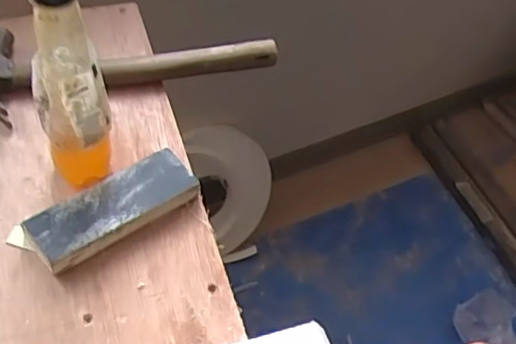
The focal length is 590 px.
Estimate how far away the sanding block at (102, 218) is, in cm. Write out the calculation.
Opposite edges: (18, 248), (184, 164)
True size: about 15.1 cm
Apparent size = sqrt((184 - 18)^2 + (248 - 164)^2) = 186 px
Depth = focal length * true size / apparent size = 590 * 15.1 / 186 = 47.9 cm
